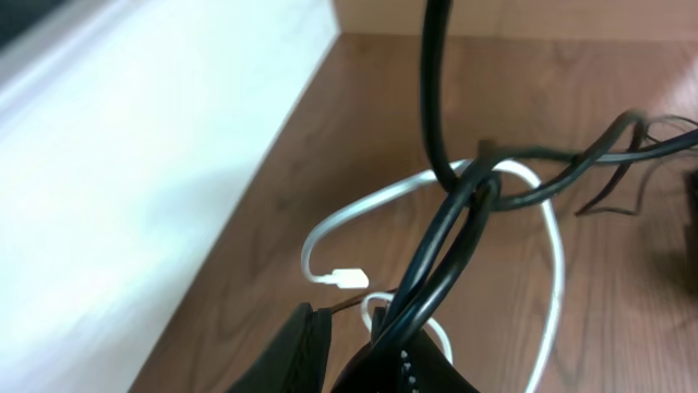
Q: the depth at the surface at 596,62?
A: 0.732 m
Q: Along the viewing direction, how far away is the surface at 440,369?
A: 0.061 m
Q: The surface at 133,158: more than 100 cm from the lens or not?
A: no
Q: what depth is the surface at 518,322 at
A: 0.481 m
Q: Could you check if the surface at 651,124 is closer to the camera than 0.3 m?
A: no
